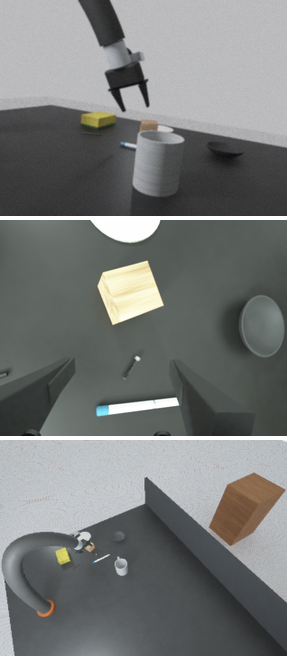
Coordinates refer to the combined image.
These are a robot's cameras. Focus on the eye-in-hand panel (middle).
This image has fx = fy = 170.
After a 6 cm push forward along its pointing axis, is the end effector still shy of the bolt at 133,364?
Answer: Yep.
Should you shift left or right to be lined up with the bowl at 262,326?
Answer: Right.
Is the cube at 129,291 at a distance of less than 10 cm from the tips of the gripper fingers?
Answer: Yep.
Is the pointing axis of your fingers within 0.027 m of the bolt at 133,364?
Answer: Nope.
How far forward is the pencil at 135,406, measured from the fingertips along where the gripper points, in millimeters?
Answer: 62 mm.
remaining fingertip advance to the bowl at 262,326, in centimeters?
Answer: 16.4 cm.
